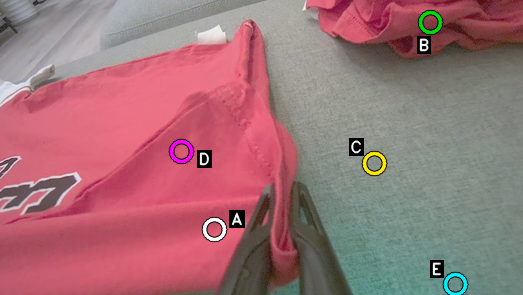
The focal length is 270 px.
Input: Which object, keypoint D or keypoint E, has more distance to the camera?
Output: It would be keypoint D.
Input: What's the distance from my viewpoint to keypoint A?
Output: I'd say 11.0 cm.
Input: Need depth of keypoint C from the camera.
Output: Roughly 14.0 cm from the viewpoint.
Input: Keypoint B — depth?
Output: 15.5 cm or so.
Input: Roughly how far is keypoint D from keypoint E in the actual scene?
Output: I get 13.5 cm.
